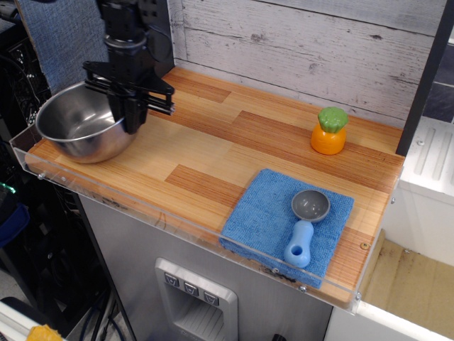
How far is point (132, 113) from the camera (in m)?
0.455
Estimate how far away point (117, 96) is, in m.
0.448
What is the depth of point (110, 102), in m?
0.456
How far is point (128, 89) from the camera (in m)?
0.458
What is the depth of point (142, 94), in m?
0.445
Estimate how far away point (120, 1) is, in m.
0.387
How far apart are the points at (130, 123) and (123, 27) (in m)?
0.110
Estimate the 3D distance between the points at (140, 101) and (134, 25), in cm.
8.1
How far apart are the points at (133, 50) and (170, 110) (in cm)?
7.3
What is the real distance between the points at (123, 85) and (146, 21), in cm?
7.1
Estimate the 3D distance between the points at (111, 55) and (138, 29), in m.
0.039
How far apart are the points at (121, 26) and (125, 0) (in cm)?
2.3
